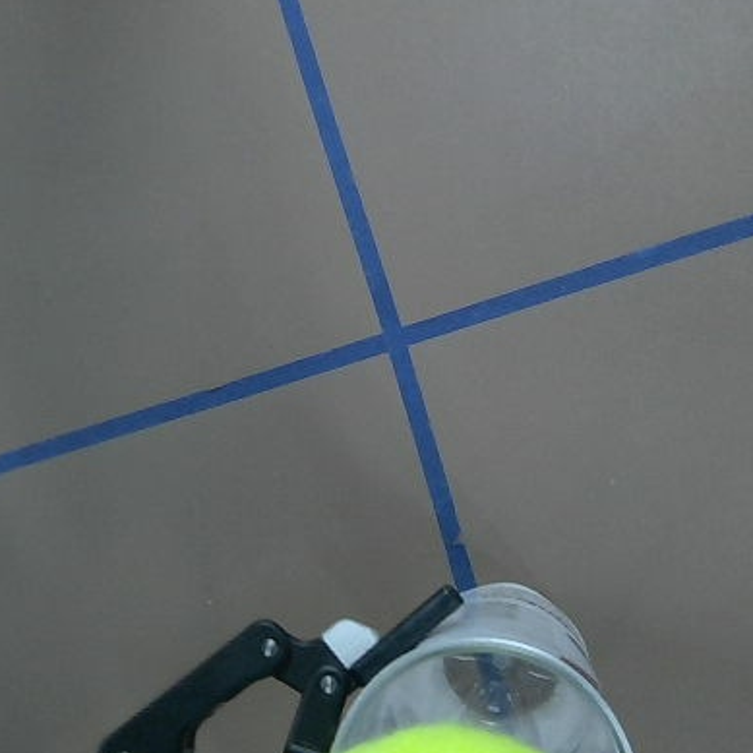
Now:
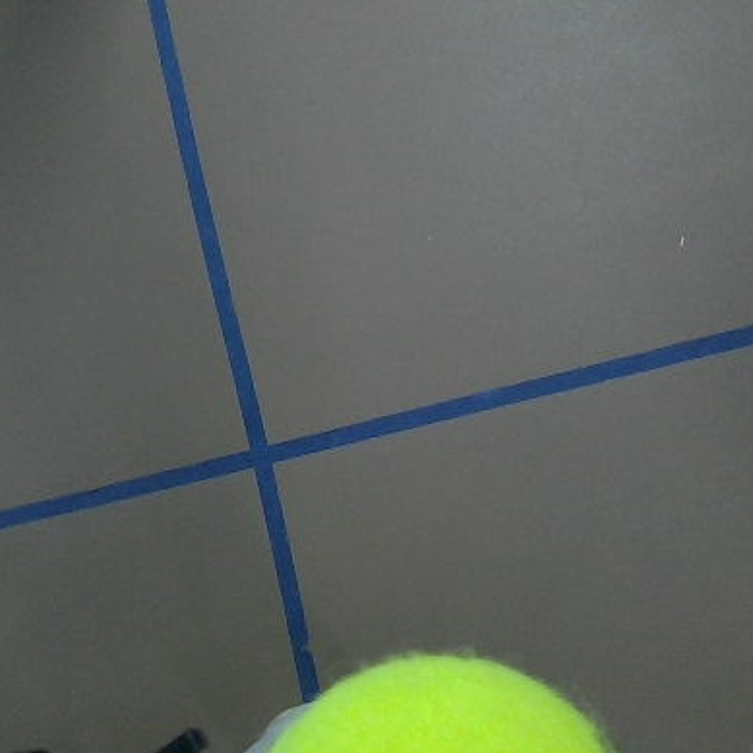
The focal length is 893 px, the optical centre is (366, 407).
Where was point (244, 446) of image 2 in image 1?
[376, 330]
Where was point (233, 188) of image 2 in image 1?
[343, 51]
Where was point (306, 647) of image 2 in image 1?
[458, 538]
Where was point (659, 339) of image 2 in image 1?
out of view
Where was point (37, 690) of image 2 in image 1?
[174, 599]
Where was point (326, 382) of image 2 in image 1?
[460, 254]
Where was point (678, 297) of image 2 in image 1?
out of view
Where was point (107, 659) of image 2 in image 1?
[245, 563]
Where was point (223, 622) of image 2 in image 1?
[367, 517]
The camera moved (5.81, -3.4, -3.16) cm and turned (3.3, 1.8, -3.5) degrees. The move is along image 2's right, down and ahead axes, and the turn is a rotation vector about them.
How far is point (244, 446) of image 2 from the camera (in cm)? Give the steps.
Match in image 1: (376, 330)
Lens distortion: small
Corrected for the turn = (376, 330) rotated by (-3.3, -1.8, 3.5) degrees = (351, 381)
Shift in x = 351 − 244 = 107 px
Pixels from centre = 351 − 366 = -15 px
Depth = (focal length × move right − pixels from centre × move ahead) / shift = (893 × 5.81 − (-15) × (-3.16)) / 107 = (5188.33 − 47.4) / 107 = 5140.93 / 107 = 48.0 cm
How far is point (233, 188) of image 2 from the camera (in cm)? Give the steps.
Match in image 1: (343, 51)
Lens distortion: small
Corrected for the turn = (343, 51) rotated by (-3.3, -1.8, 3.5) degrees = (335, 107)
Shift in x = 335 − 233 = 102 px
Pixels from centre = 335 − 366 = -31 px
Depth = (focal length × move right − pixels from centre × move ahead) / shift = (893 × 5.81 − (-31) × (-3.16)) / 102 = (5188.33 − 97.96) / 102 = 5090.37 / 102 = 49.9 cm
